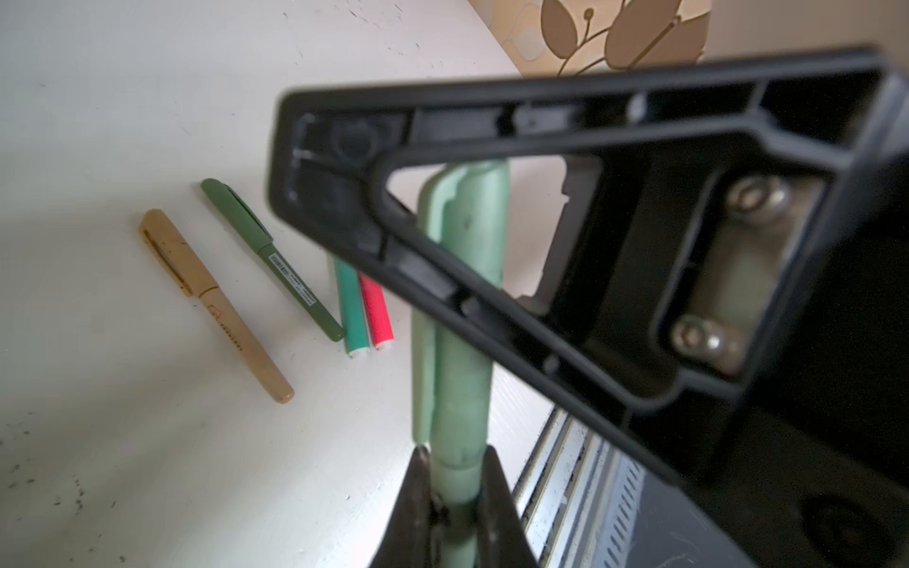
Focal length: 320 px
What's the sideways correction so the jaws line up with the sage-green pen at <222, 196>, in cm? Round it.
16 cm to the left
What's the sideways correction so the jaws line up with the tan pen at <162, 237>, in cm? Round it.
17 cm to the left
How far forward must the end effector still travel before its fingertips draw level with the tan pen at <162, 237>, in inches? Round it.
5 in
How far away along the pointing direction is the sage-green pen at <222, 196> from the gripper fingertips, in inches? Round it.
6 in
